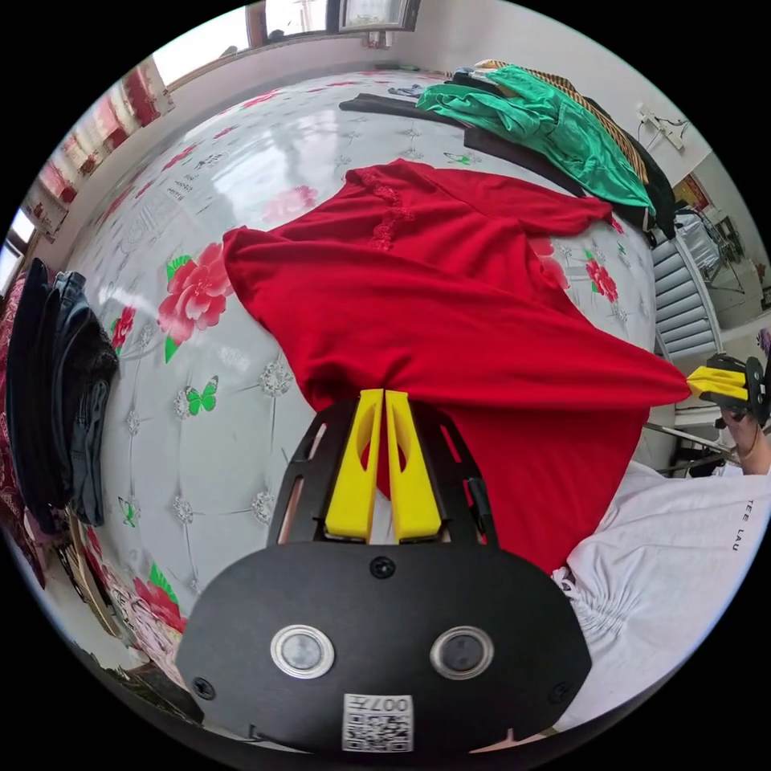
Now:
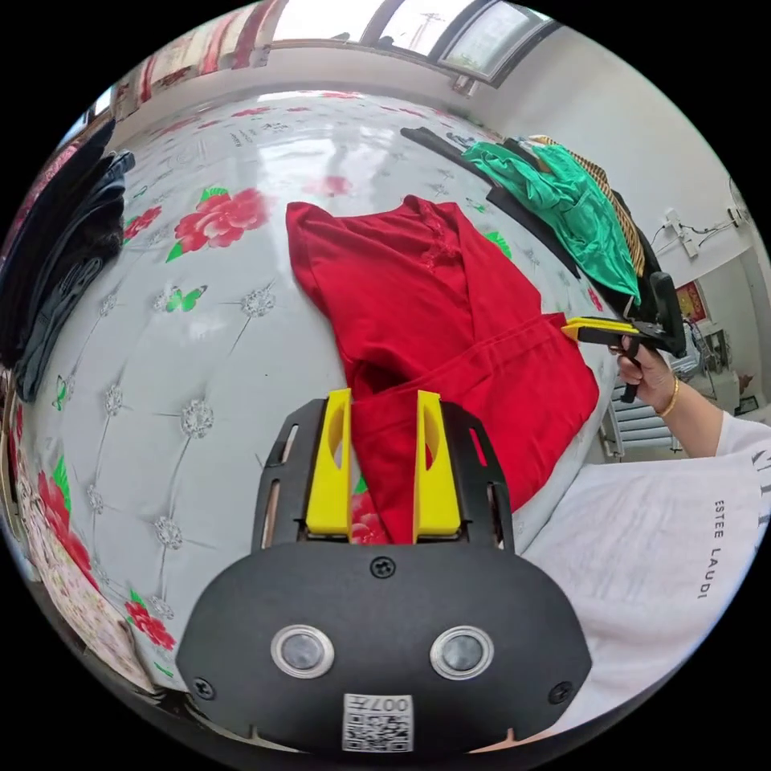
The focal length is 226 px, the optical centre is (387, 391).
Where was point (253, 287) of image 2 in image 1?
[263, 362]
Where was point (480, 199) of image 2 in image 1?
[459, 148]
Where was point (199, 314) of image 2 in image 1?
[224, 409]
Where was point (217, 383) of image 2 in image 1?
[273, 472]
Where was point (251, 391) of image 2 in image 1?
hidden
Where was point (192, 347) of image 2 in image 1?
[233, 444]
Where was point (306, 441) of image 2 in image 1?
moved
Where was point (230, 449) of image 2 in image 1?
hidden
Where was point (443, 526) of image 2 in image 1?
moved
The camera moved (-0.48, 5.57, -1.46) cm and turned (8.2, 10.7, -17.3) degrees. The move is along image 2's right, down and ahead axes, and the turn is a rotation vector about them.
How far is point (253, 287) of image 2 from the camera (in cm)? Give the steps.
Match in image 1: (263, 362)
Lens distortion: too large to triangulate
Depth ≈ 16.6 cm
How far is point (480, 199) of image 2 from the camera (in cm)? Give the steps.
Match in image 1: (459, 148)
Lens distortion: too large to triangulate
Depth ≈ 31.6 cm
